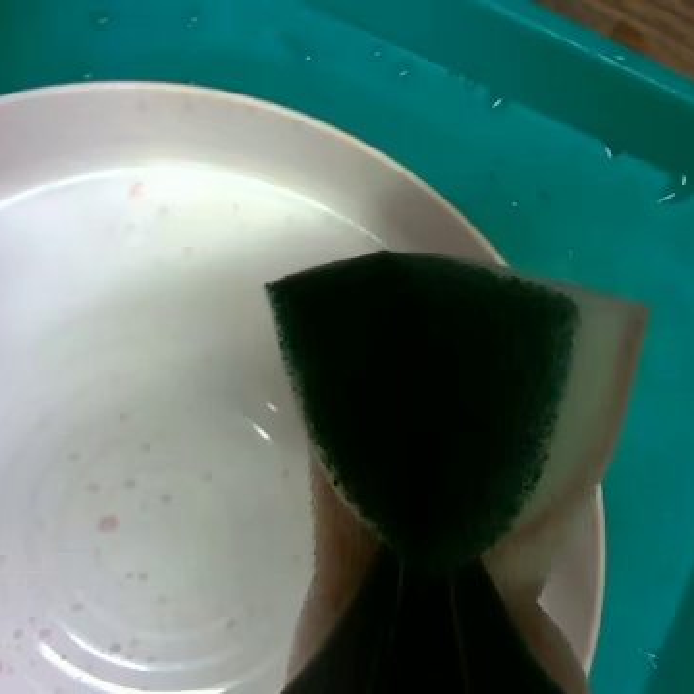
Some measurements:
Along the gripper's pointing direction, would the turquoise tray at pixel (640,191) lie beyond a 100 millimetres advance? no
Where is the turquoise tray left-right relative to the gripper fingers, and how far? [mm] No need to be exact. 52 right
In the image seen by the wrist camera, must the arm shift upward or downward to aim at the turquoise tray? up
